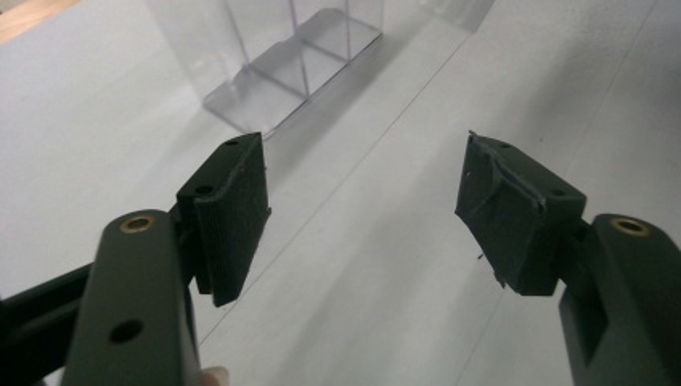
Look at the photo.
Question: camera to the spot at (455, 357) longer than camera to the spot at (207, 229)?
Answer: Yes

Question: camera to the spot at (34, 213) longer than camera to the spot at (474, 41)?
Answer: No

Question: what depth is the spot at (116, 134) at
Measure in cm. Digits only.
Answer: 21.4

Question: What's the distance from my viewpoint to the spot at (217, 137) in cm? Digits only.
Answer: 20.7

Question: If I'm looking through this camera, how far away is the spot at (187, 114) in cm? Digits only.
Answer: 21.9

